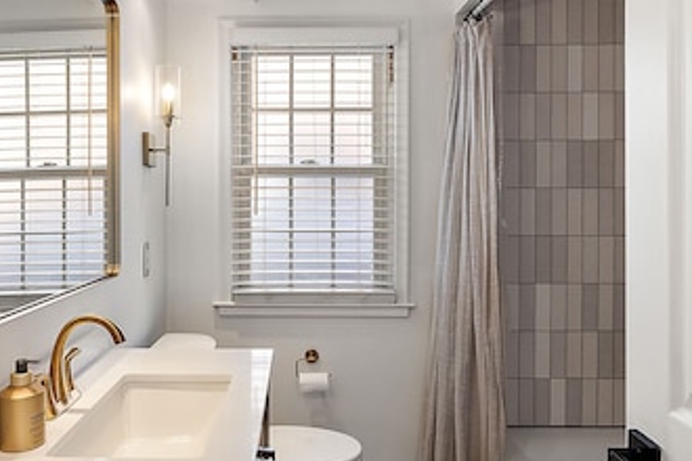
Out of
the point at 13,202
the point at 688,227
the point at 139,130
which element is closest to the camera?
the point at 688,227

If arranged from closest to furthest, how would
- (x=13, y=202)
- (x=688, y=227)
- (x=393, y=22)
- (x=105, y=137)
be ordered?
1. (x=688, y=227)
2. (x=13, y=202)
3. (x=105, y=137)
4. (x=393, y=22)

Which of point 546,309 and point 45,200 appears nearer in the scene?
point 45,200

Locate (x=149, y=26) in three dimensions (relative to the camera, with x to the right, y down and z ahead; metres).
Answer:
(-0.78, -0.81, 2.52)

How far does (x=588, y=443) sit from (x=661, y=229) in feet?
7.22

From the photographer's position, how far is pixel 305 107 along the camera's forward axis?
9.41 ft

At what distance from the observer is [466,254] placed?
2.69 metres

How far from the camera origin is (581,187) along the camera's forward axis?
3.00 m

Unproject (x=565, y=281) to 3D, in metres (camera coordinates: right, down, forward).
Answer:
(0.96, 0.22, 3.01)

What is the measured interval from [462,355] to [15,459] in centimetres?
186

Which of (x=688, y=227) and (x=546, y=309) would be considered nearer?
(x=688, y=227)

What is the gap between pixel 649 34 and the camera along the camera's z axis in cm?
107

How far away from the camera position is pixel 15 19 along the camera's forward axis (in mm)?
1322

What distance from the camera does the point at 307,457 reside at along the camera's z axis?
87.2 inches

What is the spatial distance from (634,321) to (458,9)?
2.02m

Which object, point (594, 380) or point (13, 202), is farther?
point (594, 380)

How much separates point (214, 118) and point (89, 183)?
1.19 meters

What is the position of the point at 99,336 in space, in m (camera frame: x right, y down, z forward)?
(-0.74, 0.32, 1.93)

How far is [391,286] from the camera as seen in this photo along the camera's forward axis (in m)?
2.92

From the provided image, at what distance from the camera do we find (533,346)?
301 cm

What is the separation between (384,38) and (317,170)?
642 millimetres

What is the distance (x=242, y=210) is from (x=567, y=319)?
4.98 ft

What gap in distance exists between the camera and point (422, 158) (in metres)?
2.90
